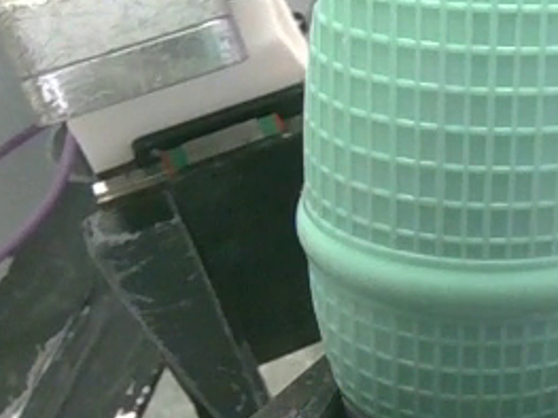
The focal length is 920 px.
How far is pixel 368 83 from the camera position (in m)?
0.098

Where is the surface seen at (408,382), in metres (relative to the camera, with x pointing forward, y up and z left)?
(0.108, -0.021, -0.015)

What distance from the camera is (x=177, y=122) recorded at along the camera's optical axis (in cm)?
23.0

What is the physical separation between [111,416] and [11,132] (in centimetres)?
25.0

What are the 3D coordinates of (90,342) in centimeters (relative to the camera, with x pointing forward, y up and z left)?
(56.5, -7.7, 10.4)

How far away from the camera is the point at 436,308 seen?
100mm

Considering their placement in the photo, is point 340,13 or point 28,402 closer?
point 340,13

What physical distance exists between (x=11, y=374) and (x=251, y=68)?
388 millimetres

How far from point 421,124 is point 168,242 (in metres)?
0.141

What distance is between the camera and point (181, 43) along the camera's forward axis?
0.621ft

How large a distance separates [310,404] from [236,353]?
123 mm

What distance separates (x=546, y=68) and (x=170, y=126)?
0.490 feet

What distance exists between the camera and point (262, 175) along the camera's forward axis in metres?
0.236

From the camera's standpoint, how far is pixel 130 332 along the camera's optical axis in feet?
1.858

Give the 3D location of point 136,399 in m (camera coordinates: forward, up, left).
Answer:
(0.535, -0.106, 0.075)

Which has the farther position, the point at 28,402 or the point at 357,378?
the point at 28,402

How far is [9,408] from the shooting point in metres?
0.546

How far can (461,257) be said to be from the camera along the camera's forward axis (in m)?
0.097

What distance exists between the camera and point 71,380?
1.809 feet
